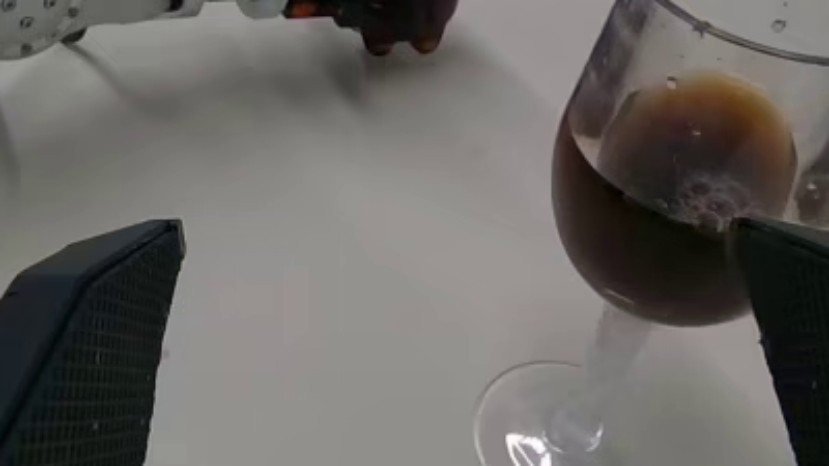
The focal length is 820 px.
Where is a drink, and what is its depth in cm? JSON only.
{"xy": [713, 166], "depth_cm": 17.1}
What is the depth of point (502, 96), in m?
0.44
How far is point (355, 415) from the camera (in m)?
0.28
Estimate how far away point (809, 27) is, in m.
0.19
